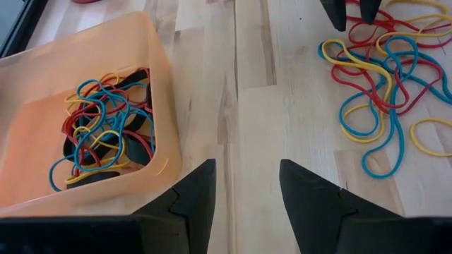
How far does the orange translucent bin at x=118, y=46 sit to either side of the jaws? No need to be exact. left: 14 centimeters
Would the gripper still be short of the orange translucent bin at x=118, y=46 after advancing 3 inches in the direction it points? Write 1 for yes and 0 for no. 1
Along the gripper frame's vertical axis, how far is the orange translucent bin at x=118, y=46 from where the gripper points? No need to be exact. up: 6 centimeters
